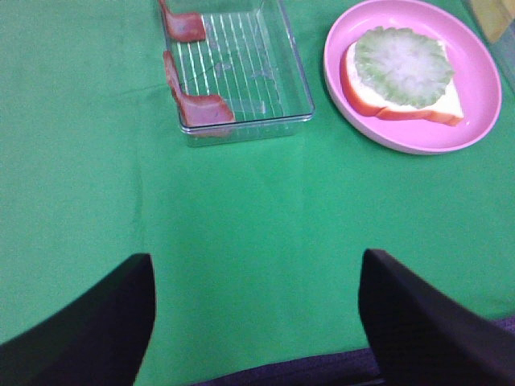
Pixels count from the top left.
Does the TCP fall short of the bread slice at (365, 100) after 200 millimetres along its heading?

Yes.

sideways offset the bread slice at (365, 100) vs gripper
(Unit: millimetres) Roughly is fine.

125 right

